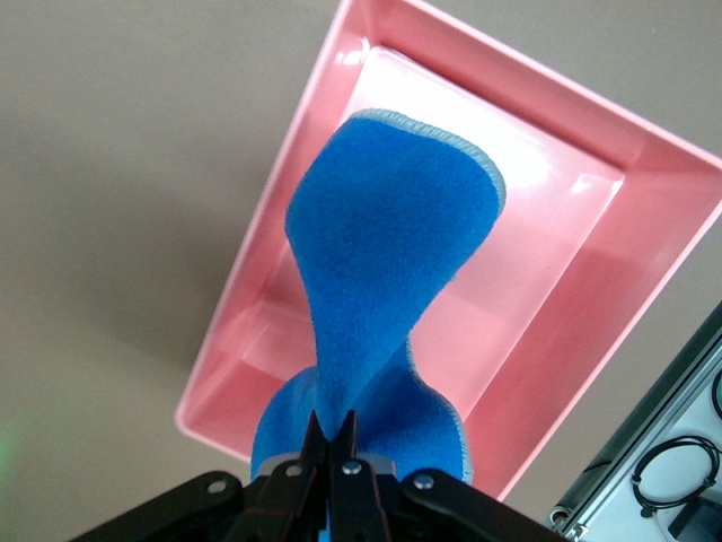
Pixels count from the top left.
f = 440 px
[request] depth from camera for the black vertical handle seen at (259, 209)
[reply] This photo doesn't show any black vertical handle.
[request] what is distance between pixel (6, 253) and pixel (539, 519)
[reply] 57 cm
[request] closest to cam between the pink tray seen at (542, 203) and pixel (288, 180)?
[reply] pixel (288, 180)
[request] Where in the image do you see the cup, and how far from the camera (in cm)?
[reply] I can't find the cup in this picture.
